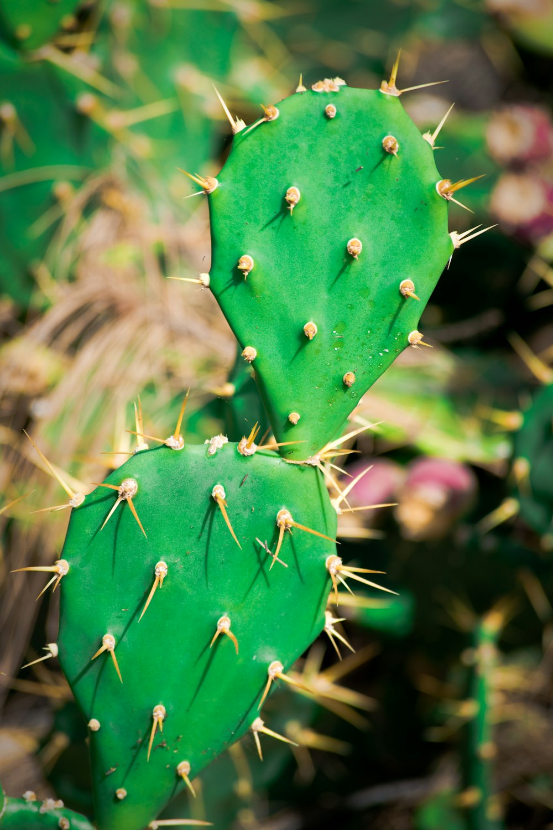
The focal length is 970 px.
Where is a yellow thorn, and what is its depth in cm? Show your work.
Location: (350, 574)
Endpoints: (325, 567), (398, 594)
Size in pixels = sqrt((398 - 325)^2 + (594 - 567)^2) = 78 px
Real size: about 3.3 cm
Depth = focal length * real size / size in pixels = 970 * 3.3 / 78 = 41.0 cm
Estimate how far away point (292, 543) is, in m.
0.415
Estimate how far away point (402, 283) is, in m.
0.420
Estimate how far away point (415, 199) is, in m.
0.422
